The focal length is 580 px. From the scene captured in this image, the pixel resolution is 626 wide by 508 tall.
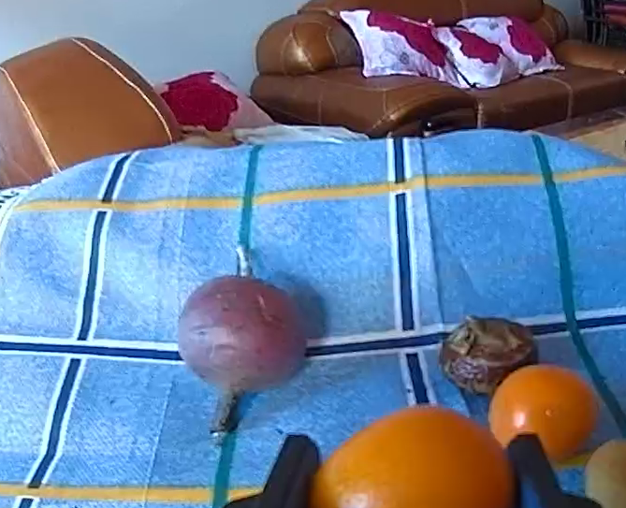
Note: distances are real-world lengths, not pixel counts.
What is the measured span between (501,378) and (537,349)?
0.023 m

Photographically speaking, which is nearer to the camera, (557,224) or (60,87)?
(557,224)

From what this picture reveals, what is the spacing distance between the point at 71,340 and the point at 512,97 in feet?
7.587

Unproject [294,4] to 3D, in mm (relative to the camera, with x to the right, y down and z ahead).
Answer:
(-125, -1200, 2580)

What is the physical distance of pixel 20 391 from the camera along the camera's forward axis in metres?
0.236

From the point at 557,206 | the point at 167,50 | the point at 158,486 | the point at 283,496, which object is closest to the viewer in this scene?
the point at 283,496

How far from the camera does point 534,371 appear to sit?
0.186 meters

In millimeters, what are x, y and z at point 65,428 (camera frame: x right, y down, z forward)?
(-109, 71, 222)

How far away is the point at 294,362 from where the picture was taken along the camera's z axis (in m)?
0.228

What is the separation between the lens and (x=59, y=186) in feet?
0.991

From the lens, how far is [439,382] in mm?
234

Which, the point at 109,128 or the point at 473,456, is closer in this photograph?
the point at 473,456

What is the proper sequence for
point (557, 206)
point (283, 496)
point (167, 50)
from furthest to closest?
point (167, 50) > point (557, 206) > point (283, 496)

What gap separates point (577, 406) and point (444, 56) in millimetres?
2378

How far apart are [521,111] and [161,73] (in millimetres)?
1539

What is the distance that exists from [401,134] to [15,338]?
1840 millimetres

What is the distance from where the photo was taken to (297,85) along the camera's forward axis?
234.0 cm

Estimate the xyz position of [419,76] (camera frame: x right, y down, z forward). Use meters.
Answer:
(0.409, -0.722, 2.208)

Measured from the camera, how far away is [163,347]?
26.1 centimetres

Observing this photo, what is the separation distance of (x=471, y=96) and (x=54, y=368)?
213.0 cm

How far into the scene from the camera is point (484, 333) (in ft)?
0.729

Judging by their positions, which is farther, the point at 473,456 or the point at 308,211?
the point at 308,211

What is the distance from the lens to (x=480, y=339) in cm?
22.2
